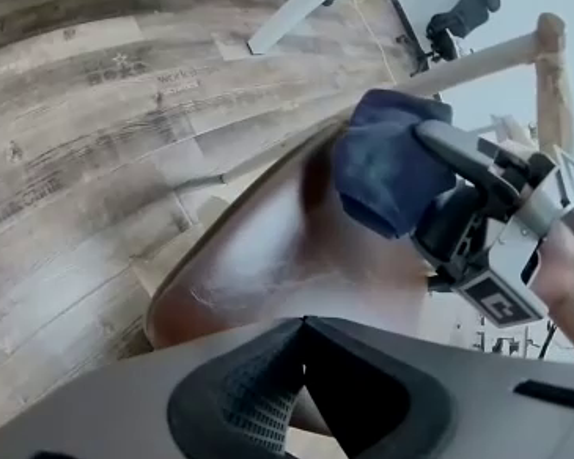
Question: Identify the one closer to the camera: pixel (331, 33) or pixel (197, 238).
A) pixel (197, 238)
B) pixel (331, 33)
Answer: A)

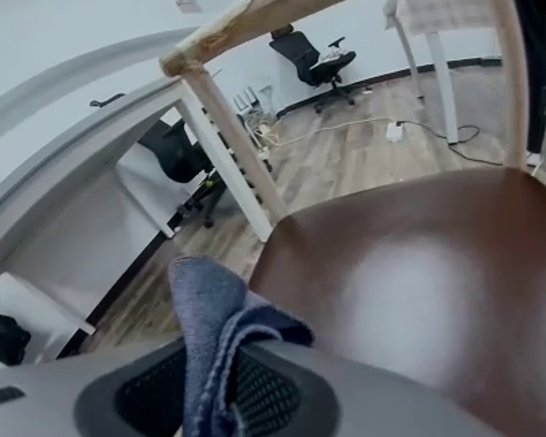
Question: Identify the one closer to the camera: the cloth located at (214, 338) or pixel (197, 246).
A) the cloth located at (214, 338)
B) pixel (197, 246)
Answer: A)

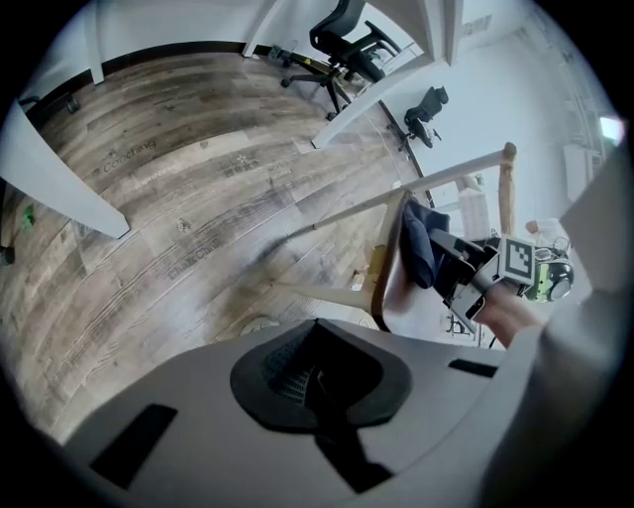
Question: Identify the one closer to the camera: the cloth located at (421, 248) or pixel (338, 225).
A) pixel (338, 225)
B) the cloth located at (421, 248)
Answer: B)

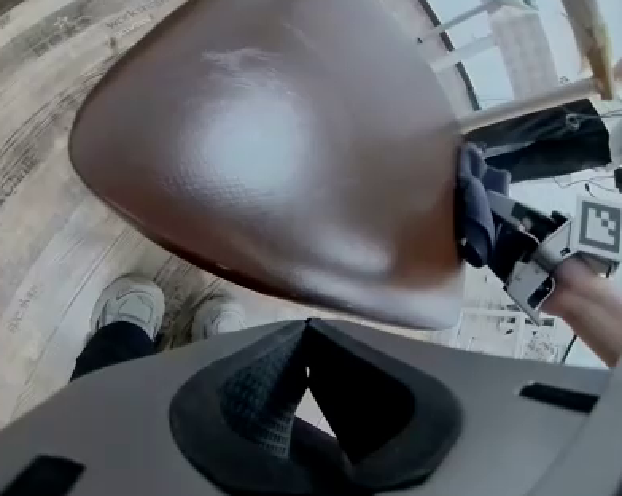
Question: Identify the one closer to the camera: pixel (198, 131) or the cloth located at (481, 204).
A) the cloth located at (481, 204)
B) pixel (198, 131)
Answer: B)

